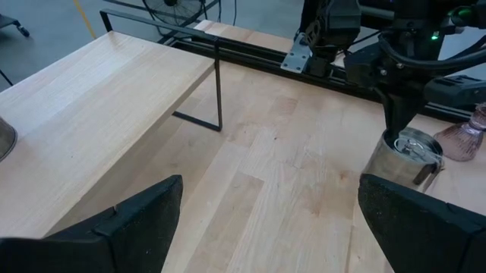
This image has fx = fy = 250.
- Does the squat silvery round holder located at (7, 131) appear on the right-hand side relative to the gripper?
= no
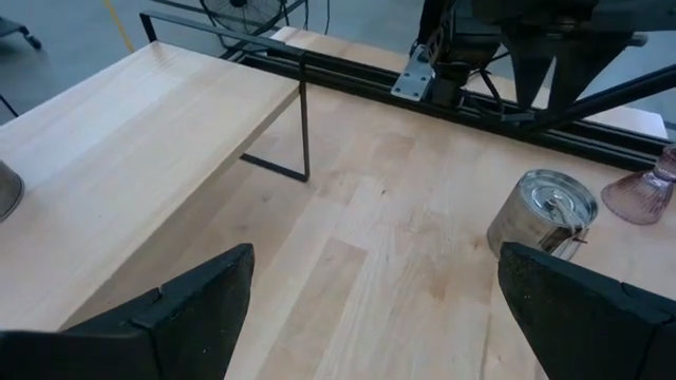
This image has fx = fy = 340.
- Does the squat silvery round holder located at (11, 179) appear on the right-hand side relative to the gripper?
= no
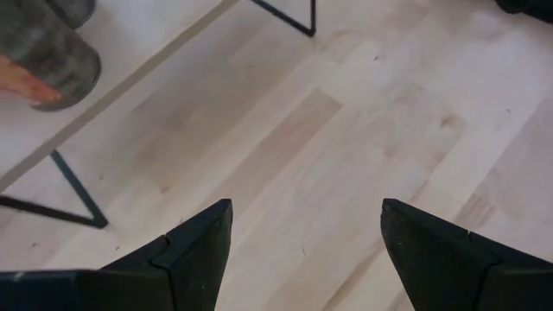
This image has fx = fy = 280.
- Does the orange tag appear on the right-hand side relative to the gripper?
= no
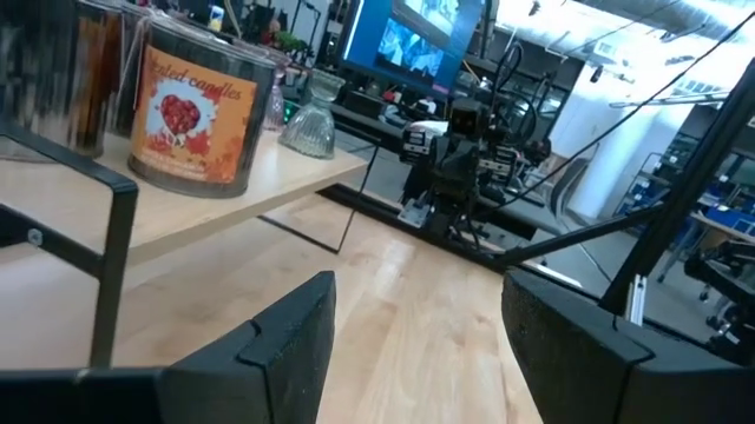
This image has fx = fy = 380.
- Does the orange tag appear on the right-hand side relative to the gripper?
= no
